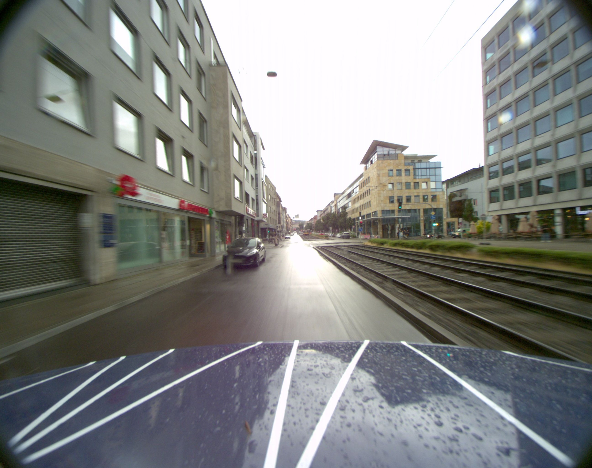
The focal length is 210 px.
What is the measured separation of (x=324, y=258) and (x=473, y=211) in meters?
60.5

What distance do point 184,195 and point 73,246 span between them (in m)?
5.84

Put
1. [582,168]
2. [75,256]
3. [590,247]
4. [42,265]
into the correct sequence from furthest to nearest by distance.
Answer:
[582,168] → [590,247] → [75,256] → [42,265]

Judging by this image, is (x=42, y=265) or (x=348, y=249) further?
(x=348, y=249)

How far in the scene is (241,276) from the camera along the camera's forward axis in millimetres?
8666

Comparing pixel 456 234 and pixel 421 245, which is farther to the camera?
pixel 456 234

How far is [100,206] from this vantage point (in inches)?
257

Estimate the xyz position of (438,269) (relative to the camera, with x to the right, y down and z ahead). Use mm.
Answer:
(5909, 1392, 8671)

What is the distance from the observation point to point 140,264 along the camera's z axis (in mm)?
8374

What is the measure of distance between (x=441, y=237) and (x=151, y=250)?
48.5 meters

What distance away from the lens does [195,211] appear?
12.3m

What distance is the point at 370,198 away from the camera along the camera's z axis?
56.9m

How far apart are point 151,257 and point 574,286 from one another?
45.7ft

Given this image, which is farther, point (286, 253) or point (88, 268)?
point (286, 253)

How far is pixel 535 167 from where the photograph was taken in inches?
927

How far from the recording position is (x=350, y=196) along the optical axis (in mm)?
78668

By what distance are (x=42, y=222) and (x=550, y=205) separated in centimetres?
3833

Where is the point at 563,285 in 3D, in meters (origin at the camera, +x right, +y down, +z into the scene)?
(7.39, 1.36, 5.77)

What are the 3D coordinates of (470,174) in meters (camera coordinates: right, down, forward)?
(46.75, -16.48, 55.97)

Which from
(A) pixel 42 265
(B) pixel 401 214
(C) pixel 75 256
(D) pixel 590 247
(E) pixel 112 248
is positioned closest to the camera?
(A) pixel 42 265

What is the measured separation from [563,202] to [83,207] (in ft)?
120

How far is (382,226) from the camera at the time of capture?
183ft

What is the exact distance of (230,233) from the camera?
1957cm
